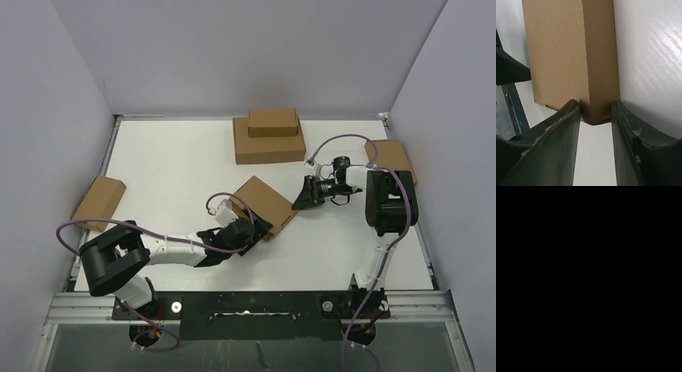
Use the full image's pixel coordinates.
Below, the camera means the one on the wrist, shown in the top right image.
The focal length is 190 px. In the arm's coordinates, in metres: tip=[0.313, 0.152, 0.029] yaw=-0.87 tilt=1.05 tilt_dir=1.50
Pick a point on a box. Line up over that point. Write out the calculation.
Box: pixel (568, 30)
Where the gripper would land: (596, 103)
Offset right in the image ≈ -0.026 m
Offset up in the image ≈ 0.058 m
Image right, in the arm's axes = (cos(yaw), sin(yaw)) = (cos(-0.87), sin(-0.87)) = (0.645, -0.764)
Image up, in the arm's axes = (-sin(yaw), cos(yaw)) = (0.764, 0.645)
Move = offset right · image right + offset up · image up = -0.026 · (0.645, -0.764) + 0.058 · (0.764, 0.645) = (0.028, 0.057) m
Goal = tip + move = (0.313, 0.152) + (0.028, 0.057) = (0.341, 0.209) m
Distance to move = √(0.028² + 0.057²) = 0.064 m
Lined up to begin with (within 0.02 m)? 0.064 ≥ 0.02, so no
